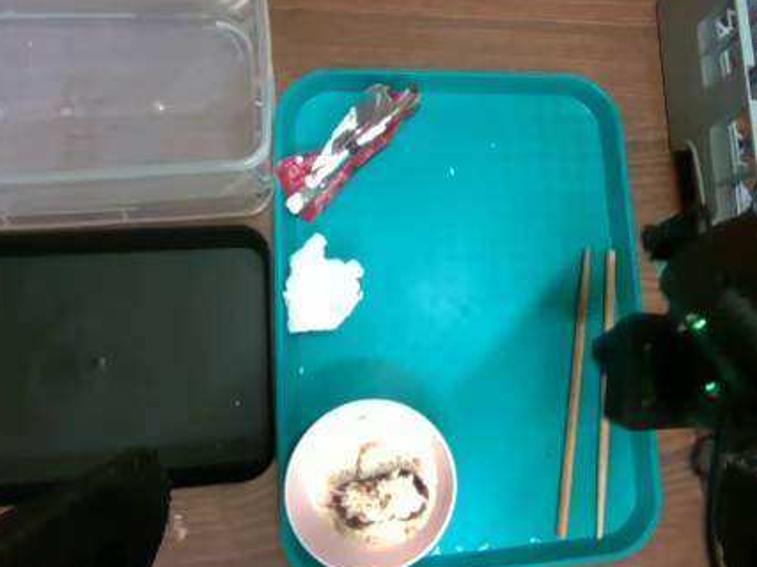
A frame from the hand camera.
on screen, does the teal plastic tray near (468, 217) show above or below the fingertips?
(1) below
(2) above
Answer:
2
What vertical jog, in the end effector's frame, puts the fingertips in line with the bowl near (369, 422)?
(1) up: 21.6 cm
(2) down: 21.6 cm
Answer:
2
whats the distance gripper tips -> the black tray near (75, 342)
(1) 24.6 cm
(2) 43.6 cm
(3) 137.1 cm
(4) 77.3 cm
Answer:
2
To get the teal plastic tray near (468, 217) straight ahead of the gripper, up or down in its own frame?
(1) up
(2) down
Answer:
2
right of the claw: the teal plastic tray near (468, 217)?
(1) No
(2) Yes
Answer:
2
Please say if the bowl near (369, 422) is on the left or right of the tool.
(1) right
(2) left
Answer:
2
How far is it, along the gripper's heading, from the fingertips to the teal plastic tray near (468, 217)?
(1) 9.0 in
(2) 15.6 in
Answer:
2
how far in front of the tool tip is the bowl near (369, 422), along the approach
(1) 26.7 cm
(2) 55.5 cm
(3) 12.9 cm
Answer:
1
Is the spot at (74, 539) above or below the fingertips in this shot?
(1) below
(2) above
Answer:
1
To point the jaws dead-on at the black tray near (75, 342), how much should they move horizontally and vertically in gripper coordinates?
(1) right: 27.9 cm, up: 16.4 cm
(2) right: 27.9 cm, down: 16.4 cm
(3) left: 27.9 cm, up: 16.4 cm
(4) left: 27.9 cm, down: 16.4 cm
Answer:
4
